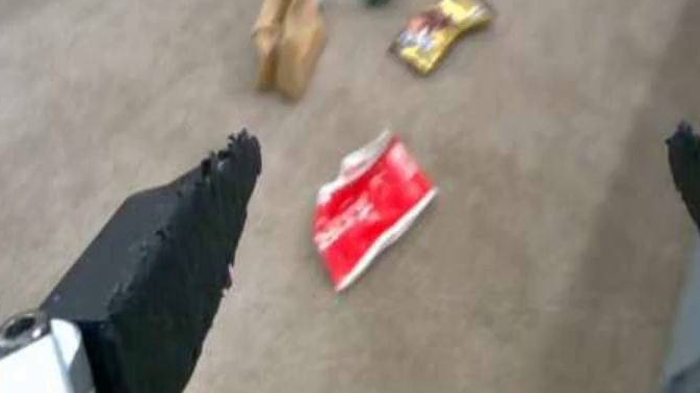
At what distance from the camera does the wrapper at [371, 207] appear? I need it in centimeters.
59.9
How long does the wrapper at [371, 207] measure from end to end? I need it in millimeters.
158
